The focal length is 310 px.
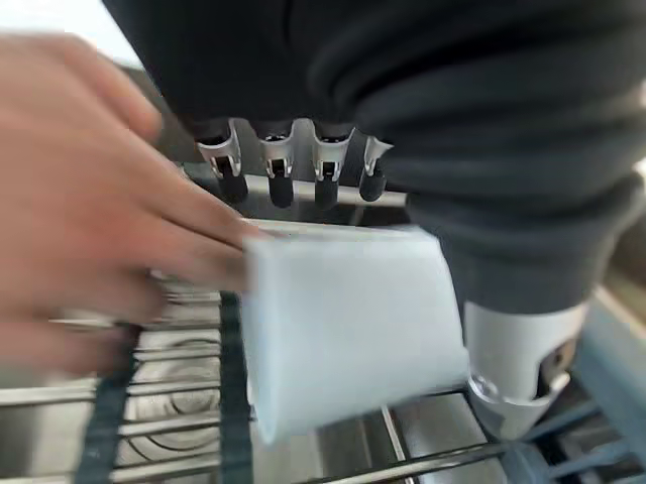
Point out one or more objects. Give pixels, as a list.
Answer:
- cup [349, 329]

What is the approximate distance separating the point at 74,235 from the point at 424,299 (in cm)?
9.3

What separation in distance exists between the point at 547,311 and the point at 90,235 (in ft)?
0.353

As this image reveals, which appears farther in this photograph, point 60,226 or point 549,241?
point 60,226

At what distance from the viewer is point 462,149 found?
0.056 metres

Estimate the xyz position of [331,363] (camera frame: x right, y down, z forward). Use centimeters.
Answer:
(0.0, 2.7, 8.3)

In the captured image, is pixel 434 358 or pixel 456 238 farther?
pixel 434 358

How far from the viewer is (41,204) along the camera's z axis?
0.244ft

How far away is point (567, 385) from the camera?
0.145 meters

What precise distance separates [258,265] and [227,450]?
0.202ft

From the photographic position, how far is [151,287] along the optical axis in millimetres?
95

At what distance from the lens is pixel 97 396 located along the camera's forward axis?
0.096 m

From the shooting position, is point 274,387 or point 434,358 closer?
point 274,387

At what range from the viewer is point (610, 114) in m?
0.047

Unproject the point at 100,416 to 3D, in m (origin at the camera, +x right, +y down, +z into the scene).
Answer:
(-0.067, 0.046, 0.092)

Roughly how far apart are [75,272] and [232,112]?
5.8cm

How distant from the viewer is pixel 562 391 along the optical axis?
0.146 m

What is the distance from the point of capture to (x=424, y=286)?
0.293 ft
